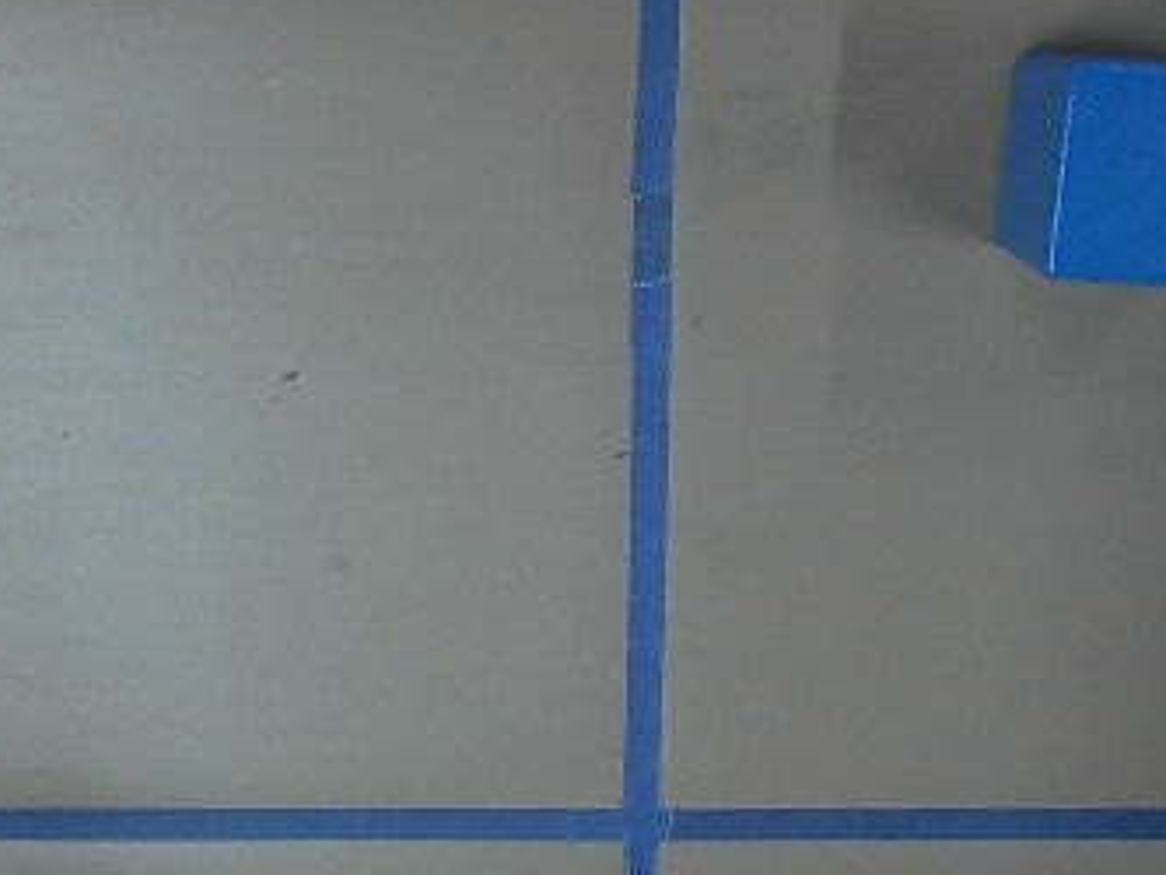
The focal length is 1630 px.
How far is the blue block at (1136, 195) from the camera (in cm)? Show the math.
Real size ≈ 4.9 cm
Edge pixels: (1128, 282), (1150, 62)
Size in pixels = √((1150 − 1128)² + (282 − 62)²) = 221 px
Depth = focal length × real size ÷ size in pixels = 1630 × 4.9 ÷ 221 = 36.1 cm
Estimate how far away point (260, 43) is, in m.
0.404
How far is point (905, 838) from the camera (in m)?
0.464
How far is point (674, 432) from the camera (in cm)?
43.2
